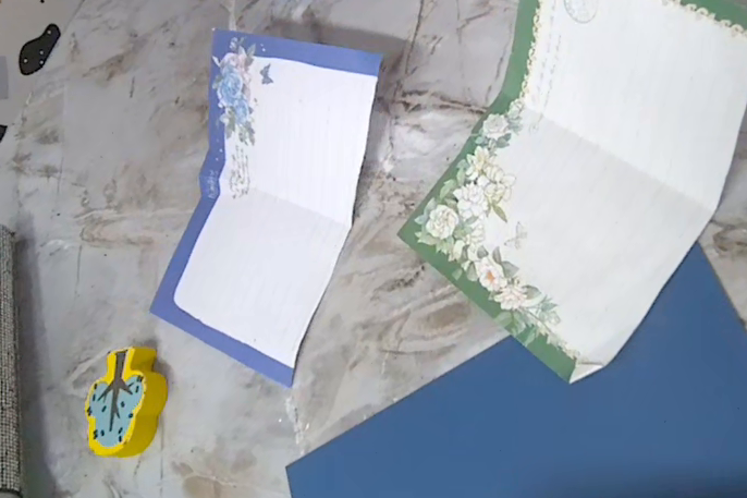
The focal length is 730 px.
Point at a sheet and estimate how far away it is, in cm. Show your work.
Pixel: (566, 210)
Edges: (486, 115), (709, 216)
Apparent size = √((709 - 486)² + (216 - 115)²) = 245 px
True size ≈ 11.9 cm
Distance from the camera = focal length · true size / apparent size = 730 · 11.9 / 245 = 35.5 cm
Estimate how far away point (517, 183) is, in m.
0.352
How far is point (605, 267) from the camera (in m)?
0.316
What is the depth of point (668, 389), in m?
0.287
